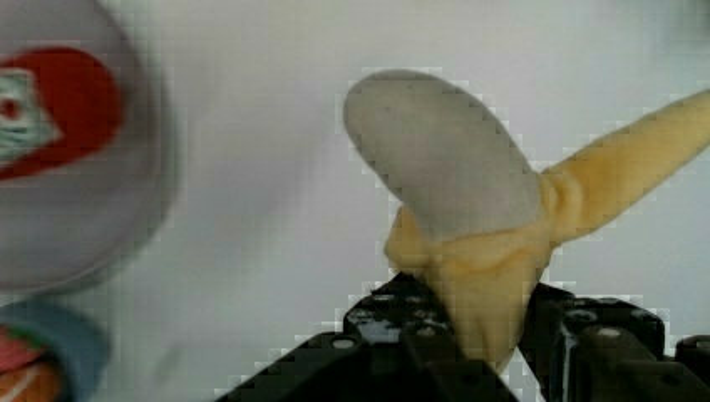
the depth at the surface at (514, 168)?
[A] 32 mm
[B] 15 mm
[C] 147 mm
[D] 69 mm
C
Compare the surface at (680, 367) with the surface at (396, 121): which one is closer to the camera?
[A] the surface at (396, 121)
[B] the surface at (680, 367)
B
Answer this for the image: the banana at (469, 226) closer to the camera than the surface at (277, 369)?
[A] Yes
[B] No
B
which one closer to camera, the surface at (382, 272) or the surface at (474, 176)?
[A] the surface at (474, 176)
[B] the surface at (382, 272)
A
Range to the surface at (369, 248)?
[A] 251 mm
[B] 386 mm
B
